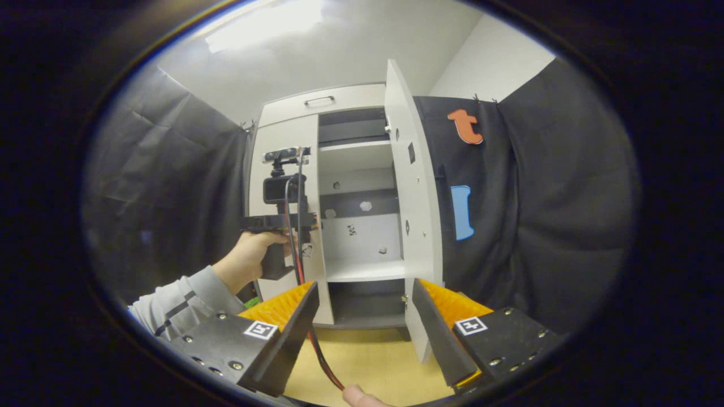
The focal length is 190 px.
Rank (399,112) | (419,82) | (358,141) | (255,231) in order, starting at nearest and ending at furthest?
(255,231) < (399,112) < (358,141) < (419,82)

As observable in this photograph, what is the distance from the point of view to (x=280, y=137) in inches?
21.06

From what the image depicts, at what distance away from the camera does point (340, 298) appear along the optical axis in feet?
2.564

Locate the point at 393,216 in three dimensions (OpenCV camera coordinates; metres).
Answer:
(0.137, 0.041, 0.809)

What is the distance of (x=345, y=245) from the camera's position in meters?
0.804

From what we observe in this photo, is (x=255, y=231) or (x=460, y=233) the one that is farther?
(x=460, y=233)

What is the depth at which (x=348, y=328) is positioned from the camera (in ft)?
1.702

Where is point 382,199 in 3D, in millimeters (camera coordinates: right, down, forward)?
(86, -43, 814)

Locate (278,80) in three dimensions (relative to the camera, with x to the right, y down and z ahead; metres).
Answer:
(-1.030, -1.753, 1.489)

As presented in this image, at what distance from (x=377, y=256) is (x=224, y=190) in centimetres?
104.2

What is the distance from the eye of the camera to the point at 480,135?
807 mm

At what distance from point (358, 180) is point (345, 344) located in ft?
2.552

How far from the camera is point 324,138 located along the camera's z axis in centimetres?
75.3

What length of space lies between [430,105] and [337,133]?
65.0cm

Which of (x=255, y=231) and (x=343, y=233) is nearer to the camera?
(x=255, y=231)

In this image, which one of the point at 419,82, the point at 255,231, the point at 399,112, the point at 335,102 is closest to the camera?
the point at 255,231

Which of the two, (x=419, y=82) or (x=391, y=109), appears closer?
(x=391, y=109)

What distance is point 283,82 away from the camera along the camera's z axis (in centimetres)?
153.2

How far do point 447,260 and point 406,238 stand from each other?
553 millimetres

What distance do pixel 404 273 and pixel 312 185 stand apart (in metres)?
0.403

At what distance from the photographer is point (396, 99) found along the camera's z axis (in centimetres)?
34.4

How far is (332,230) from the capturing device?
808 millimetres

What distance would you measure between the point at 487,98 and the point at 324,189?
1460mm
